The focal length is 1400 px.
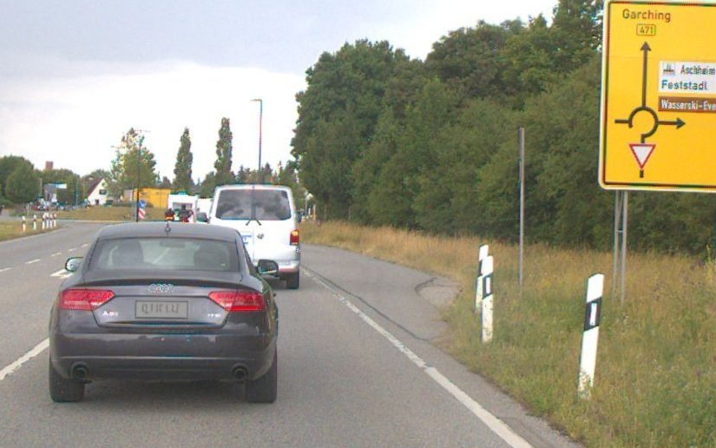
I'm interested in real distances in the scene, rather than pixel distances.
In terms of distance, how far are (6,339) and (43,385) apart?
419 cm

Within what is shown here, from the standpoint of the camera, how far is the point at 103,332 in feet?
33.7

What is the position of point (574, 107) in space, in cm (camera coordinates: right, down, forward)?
(713, -367, 4644)

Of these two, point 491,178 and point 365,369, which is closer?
point 365,369

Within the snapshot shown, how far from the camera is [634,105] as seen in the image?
74.0 ft

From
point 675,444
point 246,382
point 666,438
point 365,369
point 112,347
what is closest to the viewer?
point 666,438

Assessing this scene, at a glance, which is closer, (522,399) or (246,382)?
(246,382)

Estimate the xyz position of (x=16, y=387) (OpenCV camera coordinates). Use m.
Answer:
(-2.94, 1.34, 11.96)

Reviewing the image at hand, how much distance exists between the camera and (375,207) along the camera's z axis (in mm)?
69514

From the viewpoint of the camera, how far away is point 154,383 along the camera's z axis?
10553 millimetres

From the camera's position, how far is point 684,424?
30.3ft

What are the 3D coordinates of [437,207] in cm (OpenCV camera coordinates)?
(362, -75, 6392)

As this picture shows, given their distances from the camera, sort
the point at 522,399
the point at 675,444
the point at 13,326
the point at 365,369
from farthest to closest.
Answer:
the point at 13,326
the point at 365,369
the point at 522,399
the point at 675,444

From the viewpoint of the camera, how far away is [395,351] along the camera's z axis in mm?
15753

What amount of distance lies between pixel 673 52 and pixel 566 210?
84.7ft

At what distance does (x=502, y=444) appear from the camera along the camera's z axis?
963 cm

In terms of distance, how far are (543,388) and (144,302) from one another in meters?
3.26

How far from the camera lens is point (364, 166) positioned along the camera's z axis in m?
79.7

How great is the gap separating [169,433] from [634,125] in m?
14.3

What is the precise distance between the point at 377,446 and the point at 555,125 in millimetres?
38735

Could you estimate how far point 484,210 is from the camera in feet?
188

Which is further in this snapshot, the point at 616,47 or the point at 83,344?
the point at 616,47

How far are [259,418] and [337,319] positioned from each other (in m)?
9.50
